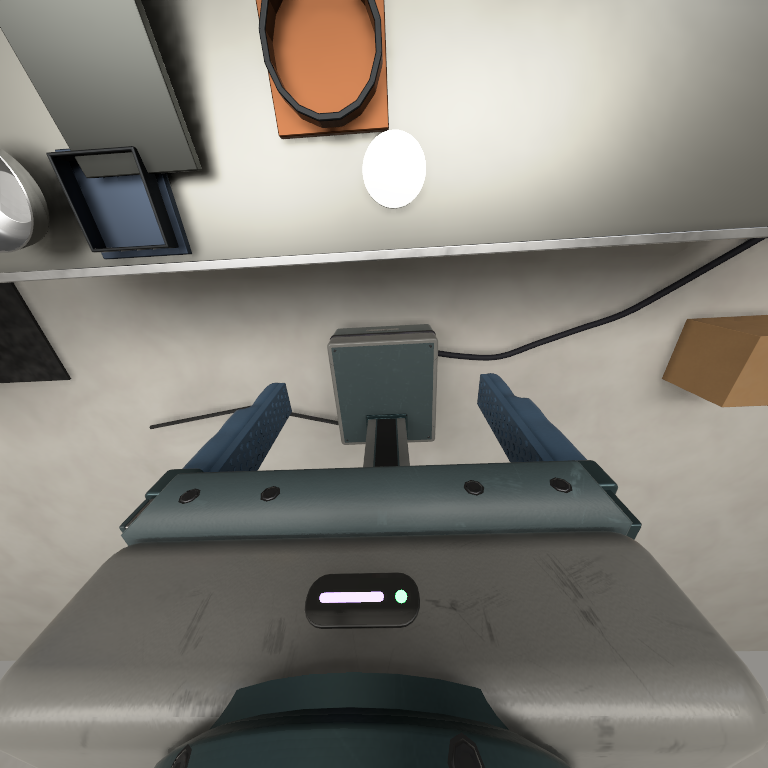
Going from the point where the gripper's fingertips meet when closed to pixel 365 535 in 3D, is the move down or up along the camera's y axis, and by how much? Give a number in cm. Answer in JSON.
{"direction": "down", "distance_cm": 2.7}

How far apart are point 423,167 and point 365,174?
0.08 m

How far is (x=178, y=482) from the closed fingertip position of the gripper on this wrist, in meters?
0.11

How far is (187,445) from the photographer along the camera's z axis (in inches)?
63.23

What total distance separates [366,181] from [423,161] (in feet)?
0.28

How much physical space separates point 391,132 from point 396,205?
84mm

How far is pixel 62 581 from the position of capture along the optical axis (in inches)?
87.21

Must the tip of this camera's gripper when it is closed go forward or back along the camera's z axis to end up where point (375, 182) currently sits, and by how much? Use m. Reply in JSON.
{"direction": "forward", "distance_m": 0.238}

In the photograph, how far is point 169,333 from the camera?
1315 millimetres

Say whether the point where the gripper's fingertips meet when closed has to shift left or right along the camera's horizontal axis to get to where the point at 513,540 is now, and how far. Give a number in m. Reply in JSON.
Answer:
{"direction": "right", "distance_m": 0.026}

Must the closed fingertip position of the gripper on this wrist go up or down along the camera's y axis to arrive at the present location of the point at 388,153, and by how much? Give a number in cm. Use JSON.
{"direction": "up", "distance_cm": 32.6}

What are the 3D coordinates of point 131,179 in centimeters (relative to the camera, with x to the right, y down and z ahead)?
(-36.2, -29.4, 40.0)

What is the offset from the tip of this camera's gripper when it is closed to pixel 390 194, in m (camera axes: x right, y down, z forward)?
(0.010, -0.283, 0.244)

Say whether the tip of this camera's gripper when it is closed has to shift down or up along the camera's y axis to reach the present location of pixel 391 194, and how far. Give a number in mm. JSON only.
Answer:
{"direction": "up", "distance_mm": 283}

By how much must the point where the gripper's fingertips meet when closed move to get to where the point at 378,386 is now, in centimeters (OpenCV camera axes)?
(-2.2, 0.5, 98.3)

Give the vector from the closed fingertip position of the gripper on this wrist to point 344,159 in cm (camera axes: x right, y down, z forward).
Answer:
(-5.5, -32.5, 23.3)

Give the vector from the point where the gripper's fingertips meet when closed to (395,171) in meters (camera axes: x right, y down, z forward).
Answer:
(0.017, -0.307, 0.232)

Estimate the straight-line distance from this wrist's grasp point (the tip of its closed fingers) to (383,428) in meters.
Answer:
0.98

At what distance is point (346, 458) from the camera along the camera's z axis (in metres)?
1.64

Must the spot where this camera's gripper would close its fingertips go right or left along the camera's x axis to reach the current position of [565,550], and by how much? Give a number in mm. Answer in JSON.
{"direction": "right", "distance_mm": 35}
